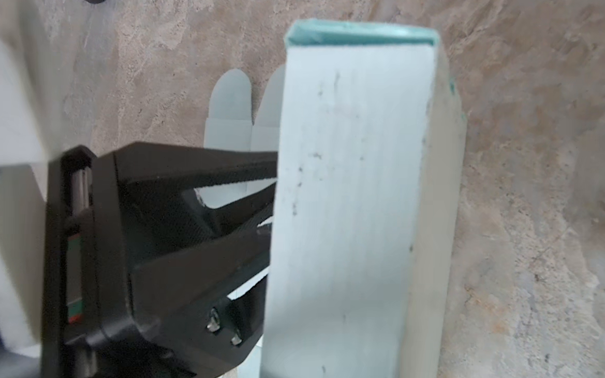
Give the depth of the surface at (504, 300) relative to the camera.
156 millimetres
Seen from the camera, which is farther off, the surface at (482, 97) or the surface at (366, 40)?
the surface at (482, 97)
camera to the surface at (147, 34) distance pls
326 millimetres
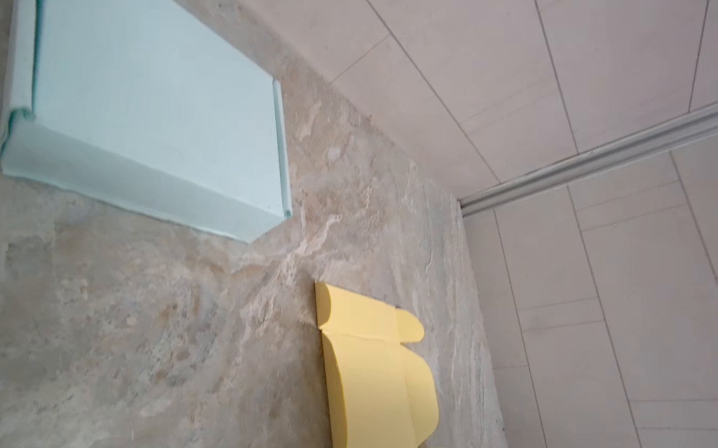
Give the depth of the surface at (69, 103) relative to the camera.
134 millimetres
Seen from the camera, which is farther off, the surface at (426, 20) or the surface at (217, 252)?
the surface at (426, 20)
camera to the surface at (52, 146) distance pls
132 millimetres
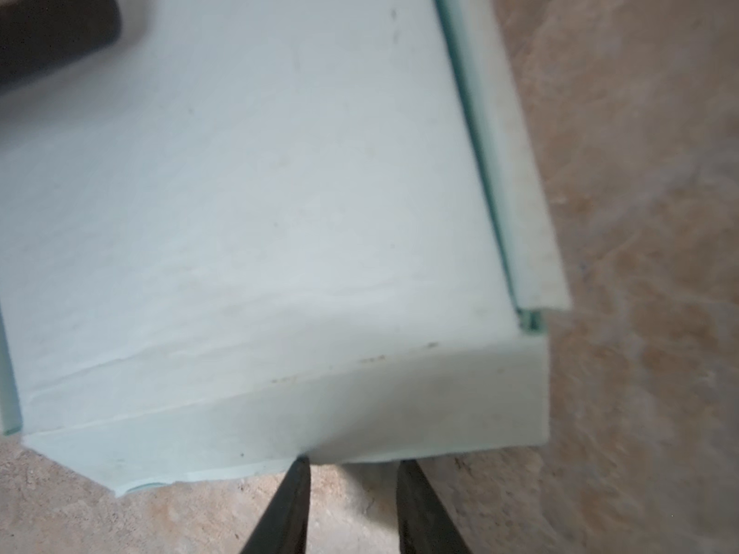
Give the depth of the surface at (427, 463) relative to the camera.
95 millimetres
Seen from the camera, which is farther off, the surface at (714, 358) or the surface at (266, 536)?
the surface at (714, 358)
camera to the surface at (570, 73) distance pls
92 millimetres
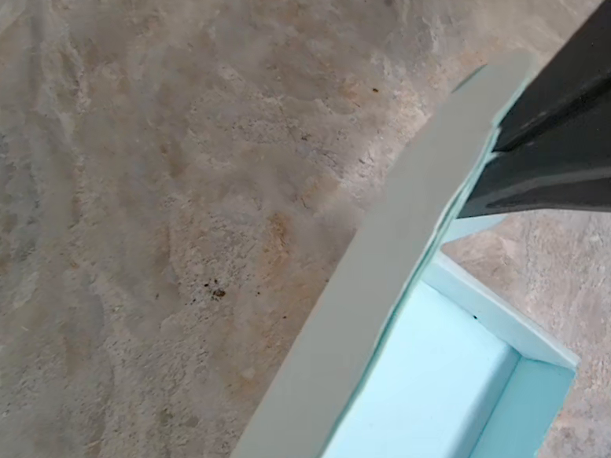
Give the depth of the surface at (521, 349) relative to the camera.
281 millimetres
Seen from the camera, which is farther off, the surface at (80, 55) or the surface at (510, 171)?
the surface at (80, 55)
camera to the surface at (141, 102) distance pls
271 millimetres
